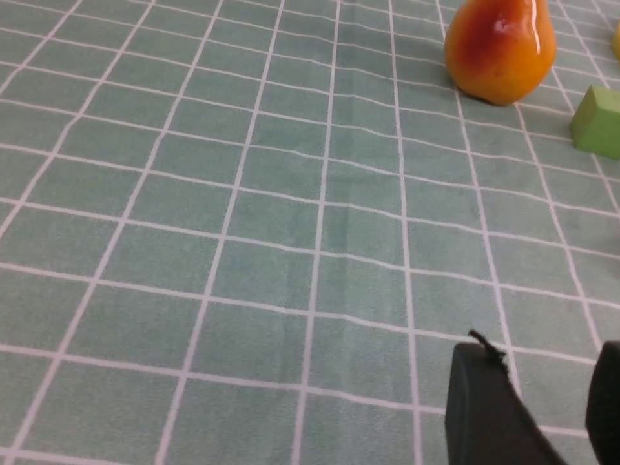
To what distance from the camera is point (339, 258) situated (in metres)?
0.29

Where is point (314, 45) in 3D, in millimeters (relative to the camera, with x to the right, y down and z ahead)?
(3, -145, 456)

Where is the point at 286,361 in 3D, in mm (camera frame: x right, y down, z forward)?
(-10, 54, 243)

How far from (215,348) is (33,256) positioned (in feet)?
0.30

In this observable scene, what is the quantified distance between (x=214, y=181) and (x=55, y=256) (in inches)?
3.61

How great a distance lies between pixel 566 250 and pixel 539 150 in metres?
0.10

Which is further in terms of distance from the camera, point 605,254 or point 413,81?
point 413,81

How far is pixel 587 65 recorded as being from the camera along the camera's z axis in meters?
0.53

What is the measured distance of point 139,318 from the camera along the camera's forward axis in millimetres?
245

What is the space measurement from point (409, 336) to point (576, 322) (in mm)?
93

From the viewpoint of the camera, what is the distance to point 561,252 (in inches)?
13.04

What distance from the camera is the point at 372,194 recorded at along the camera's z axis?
337 millimetres

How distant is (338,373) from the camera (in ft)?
0.80

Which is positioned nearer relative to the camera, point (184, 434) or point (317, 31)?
point (184, 434)

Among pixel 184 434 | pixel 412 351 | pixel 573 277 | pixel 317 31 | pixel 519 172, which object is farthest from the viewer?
pixel 317 31

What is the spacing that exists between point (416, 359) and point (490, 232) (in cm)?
10.9

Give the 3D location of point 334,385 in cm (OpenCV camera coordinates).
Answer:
(1.0, 6.3, 23.9)

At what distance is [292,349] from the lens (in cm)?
24.8

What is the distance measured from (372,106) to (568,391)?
0.748 feet

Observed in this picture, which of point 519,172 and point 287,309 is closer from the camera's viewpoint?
point 287,309

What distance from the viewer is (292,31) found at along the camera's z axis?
1.529 feet

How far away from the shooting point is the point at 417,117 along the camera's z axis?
407 mm

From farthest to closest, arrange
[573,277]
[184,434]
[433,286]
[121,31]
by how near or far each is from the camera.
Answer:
[121,31] > [573,277] > [433,286] > [184,434]
